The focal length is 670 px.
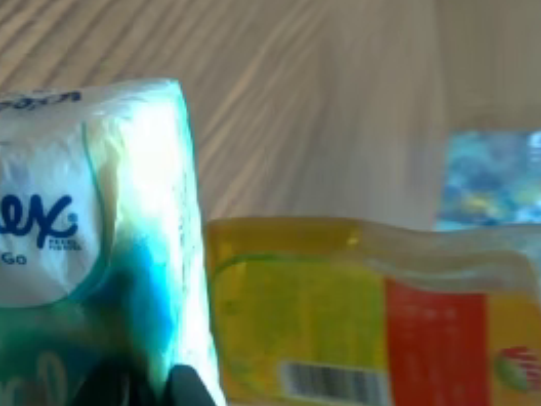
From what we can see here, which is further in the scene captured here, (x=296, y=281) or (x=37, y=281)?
(x=296, y=281)

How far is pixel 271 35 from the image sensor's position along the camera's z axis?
332mm

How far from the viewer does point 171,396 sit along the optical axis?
81mm

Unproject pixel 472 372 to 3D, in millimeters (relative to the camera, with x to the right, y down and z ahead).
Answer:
(50, 43, 188)

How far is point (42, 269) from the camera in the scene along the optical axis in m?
0.086

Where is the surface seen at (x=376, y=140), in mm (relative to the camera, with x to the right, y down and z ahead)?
(80, -50, 553)

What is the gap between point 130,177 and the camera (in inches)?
3.30

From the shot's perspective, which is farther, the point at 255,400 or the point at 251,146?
the point at 251,146

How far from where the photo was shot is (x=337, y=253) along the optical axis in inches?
7.92

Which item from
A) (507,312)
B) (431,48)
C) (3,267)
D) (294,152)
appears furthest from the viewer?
(431,48)

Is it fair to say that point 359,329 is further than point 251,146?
No

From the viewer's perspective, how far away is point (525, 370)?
0.600 feet

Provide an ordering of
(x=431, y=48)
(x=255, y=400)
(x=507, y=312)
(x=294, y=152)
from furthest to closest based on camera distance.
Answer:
(x=431, y=48)
(x=294, y=152)
(x=255, y=400)
(x=507, y=312)

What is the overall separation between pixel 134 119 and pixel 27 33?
0.304 ft

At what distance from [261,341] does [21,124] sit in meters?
0.134

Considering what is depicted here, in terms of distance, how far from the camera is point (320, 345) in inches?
7.86

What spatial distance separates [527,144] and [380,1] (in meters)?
0.626

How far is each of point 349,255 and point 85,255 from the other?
0.123 metres

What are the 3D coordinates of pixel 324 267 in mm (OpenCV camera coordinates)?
(14, 18, 200)

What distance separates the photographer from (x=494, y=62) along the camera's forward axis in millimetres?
1007

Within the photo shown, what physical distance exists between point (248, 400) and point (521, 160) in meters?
1.013

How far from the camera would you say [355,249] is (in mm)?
201
